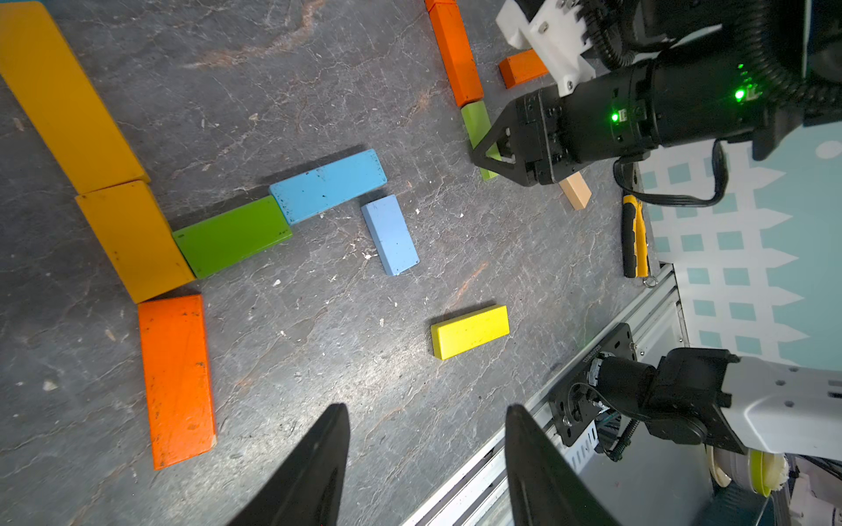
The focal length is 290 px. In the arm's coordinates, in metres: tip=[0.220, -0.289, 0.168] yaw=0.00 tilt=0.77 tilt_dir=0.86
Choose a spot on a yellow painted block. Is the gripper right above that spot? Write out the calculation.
Yellow painted block: at (121, 211)
Where the gripper would land: (317, 342)
Error right in the image ≈ -0.110 m
Error up in the image ≈ 0.080 m
Image right, in the arm's axes = (cos(yaw), sin(yaw)) = (cos(0.00), sin(0.00)) = (1.000, 0.000)
Image up, in the arm's axes = (-sin(yaw), cos(yaw)) = (0.000, 1.000)
Move = error right * image right + error up * image up = -0.110 * (1.000, 0.000) + 0.080 * (0.000, 1.000) = (-0.110, 0.080) m
Goal = tip + move = (0.220, -0.289) + (-0.110, 0.080) = (0.110, -0.209) m
Length of the move = sqrt((-0.110)^2 + 0.080^2) = 0.136 m
Lined up (within 0.02 m)? 0.136 >= 0.02, so no
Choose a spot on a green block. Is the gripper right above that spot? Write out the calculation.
Green block: at (223, 239)
Where the gripper would land: (317, 342)
Error right in the image ≈ -0.062 m
Error up in the image ≈ 0.068 m
Image right, in the arm's axes = (cos(yaw), sin(yaw)) = (cos(0.00), sin(0.00)) = (1.000, 0.000)
Image up, in the arm's axes = (-sin(yaw), cos(yaw)) = (0.000, 1.000)
Move = error right * image right + error up * image up = -0.062 * (1.000, 0.000) + 0.068 * (0.000, 1.000) = (-0.062, 0.068) m
Goal = tip + move = (0.220, -0.289) + (-0.062, 0.068) = (0.158, -0.221) m
Length of the move = sqrt((-0.062)^2 + 0.068^2) = 0.092 m
Lined up (within 0.02 m)? 0.092 >= 0.02, so no
